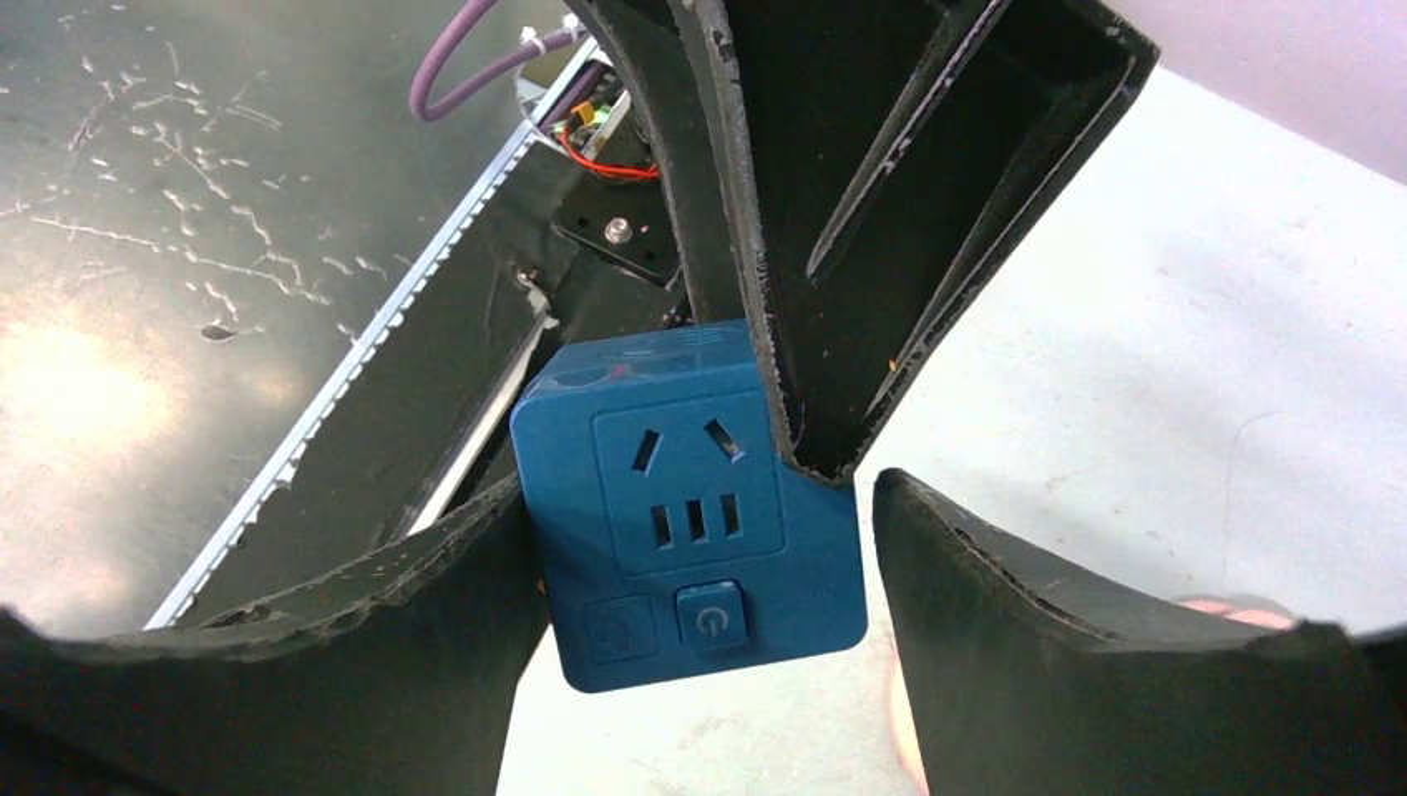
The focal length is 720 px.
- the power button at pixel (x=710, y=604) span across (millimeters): 11
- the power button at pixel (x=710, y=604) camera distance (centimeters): 12
